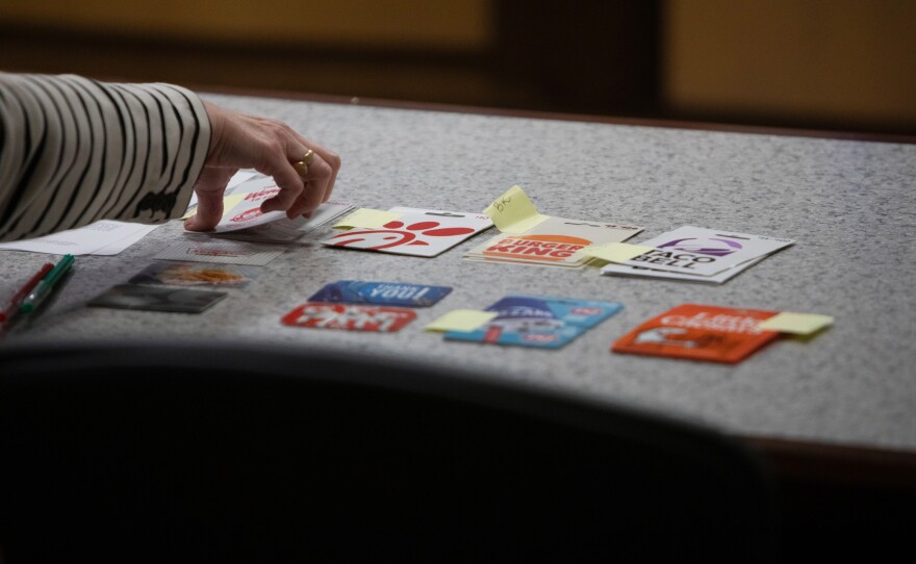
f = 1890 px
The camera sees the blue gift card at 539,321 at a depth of 1073 mm.
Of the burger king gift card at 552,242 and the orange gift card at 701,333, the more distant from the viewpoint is the burger king gift card.
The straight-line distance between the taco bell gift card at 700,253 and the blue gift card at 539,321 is 158 mm.
